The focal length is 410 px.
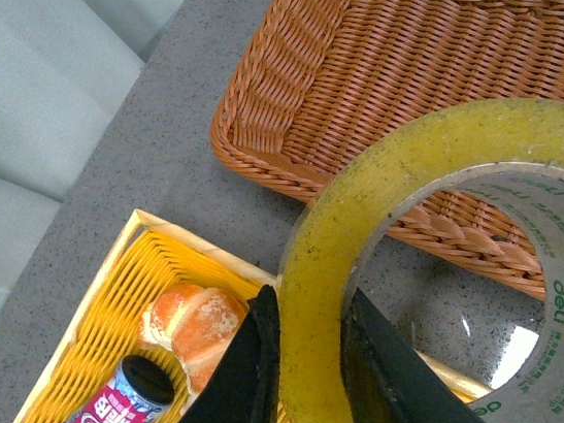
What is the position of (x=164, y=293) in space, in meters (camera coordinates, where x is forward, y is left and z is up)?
(0.294, 0.085, -0.059)

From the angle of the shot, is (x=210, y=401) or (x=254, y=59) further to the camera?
(x=254, y=59)

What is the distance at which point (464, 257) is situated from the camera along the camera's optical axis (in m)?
0.228

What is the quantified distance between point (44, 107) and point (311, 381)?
368 millimetres

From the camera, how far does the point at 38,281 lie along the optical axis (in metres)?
0.387

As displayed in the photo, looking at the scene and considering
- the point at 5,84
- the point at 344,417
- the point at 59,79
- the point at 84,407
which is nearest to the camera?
the point at 344,417

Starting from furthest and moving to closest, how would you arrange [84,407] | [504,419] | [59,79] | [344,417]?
[59,79], [84,407], [504,419], [344,417]

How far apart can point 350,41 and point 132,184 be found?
0.237 meters

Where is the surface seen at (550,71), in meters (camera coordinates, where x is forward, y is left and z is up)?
(0.299, -0.190, 0.099)

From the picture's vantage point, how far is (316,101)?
345 mm

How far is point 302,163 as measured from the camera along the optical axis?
33.3 cm

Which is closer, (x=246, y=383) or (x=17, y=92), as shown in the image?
(x=246, y=383)

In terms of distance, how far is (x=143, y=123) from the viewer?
418mm

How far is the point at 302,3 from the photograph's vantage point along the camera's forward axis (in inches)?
13.14

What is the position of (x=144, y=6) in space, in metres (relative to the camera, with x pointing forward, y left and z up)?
(0.427, 0.143, 0.212)

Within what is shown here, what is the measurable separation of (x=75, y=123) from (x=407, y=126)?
1.254ft

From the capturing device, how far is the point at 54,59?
1.147 ft

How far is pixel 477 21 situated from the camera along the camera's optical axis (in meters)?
0.326

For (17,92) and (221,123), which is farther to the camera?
(17,92)

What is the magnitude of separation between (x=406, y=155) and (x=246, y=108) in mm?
241

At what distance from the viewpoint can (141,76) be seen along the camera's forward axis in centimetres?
44.2

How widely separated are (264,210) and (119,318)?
5.59 inches

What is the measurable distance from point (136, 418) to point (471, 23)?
1.253 ft
